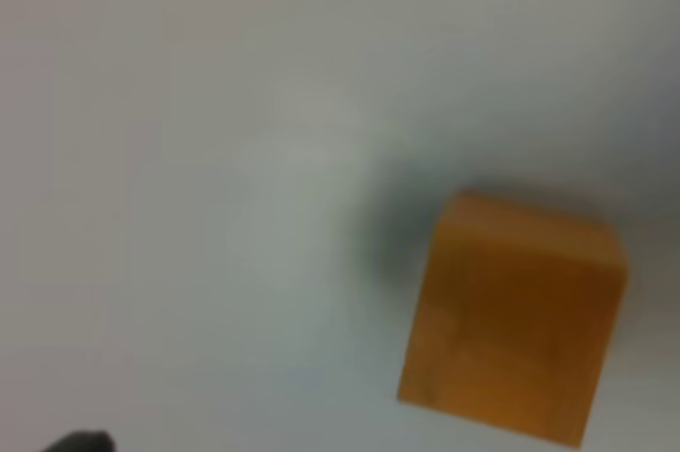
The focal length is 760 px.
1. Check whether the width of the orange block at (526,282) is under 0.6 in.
no
